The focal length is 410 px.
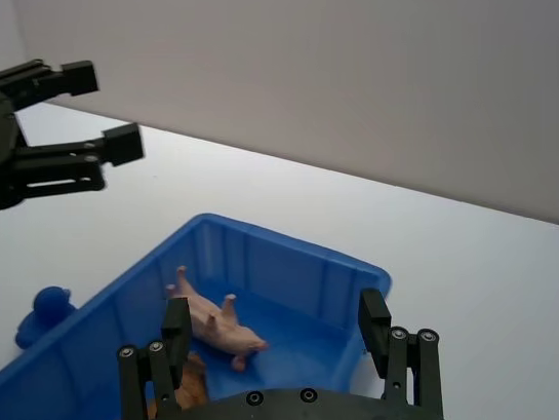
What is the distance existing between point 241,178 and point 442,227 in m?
0.267

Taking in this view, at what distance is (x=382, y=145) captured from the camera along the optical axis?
1.796 feet

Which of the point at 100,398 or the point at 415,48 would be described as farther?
the point at 415,48

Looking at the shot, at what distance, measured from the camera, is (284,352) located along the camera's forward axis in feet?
1.064

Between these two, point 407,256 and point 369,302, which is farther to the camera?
point 407,256

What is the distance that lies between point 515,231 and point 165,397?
464 mm

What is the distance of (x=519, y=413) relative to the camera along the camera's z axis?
0.292m

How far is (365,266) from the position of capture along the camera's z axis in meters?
0.309

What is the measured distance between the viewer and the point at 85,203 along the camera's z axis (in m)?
0.507

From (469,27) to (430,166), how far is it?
0.556ft

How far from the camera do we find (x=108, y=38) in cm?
68.9

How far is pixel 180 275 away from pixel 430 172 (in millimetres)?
361

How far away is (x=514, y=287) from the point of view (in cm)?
39.5

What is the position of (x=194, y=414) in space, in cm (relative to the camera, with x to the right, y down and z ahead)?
(-2.1, 5.0, 9.9)

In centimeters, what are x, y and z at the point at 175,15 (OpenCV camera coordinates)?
(-15.7, -29.5, 59.8)

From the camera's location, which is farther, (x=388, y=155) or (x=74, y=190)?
(x=388, y=155)

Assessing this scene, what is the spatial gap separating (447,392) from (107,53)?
2.384 ft

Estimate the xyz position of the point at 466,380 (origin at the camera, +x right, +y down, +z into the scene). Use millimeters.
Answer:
(141, 129, 313)

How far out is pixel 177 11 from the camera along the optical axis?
23.30 inches

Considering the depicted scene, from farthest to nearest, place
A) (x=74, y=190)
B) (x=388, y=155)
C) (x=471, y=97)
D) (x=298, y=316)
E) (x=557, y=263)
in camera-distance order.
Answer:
(x=388, y=155), (x=471, y=97), (x=557, y=263), (x=298, y=316), (x=74, y=190)

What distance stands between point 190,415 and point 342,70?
0.495 m

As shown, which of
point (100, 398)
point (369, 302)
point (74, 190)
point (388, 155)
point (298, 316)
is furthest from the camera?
point (388, 155)

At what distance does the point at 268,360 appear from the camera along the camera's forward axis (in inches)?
12.51
